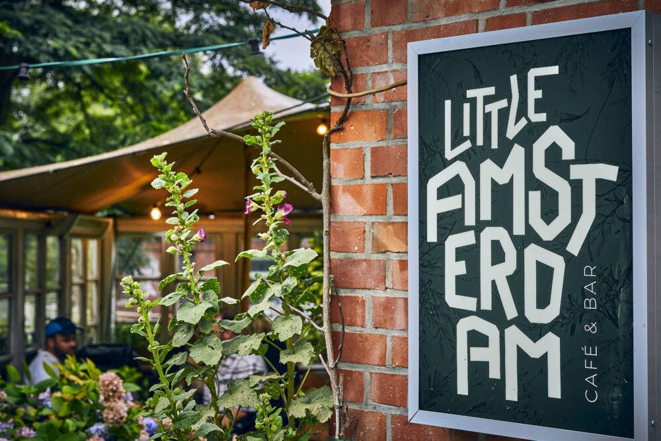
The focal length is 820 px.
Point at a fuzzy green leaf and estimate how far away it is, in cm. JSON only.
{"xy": [313, 404], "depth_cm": 210.5}
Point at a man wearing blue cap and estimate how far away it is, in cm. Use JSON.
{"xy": [54, 347], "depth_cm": 491.7}
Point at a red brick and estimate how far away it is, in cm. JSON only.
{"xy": [428, 35], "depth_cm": 212.2}
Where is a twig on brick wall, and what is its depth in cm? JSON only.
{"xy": [342, 328], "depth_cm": 213.7}
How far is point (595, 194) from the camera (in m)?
1.961
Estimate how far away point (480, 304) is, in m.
2.034
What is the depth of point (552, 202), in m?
1.987
